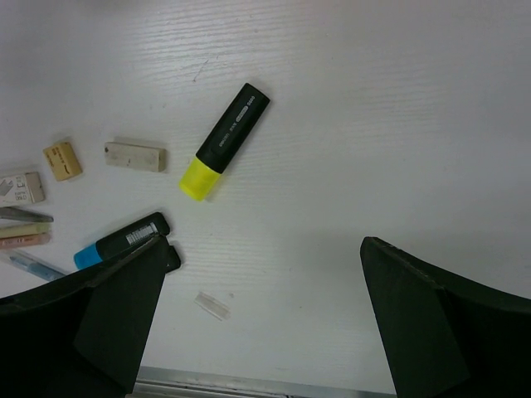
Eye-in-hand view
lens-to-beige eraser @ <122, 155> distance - 288 mm
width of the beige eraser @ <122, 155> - 20 mm
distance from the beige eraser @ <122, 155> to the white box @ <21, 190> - 118 mm
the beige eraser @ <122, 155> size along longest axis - 56 mm
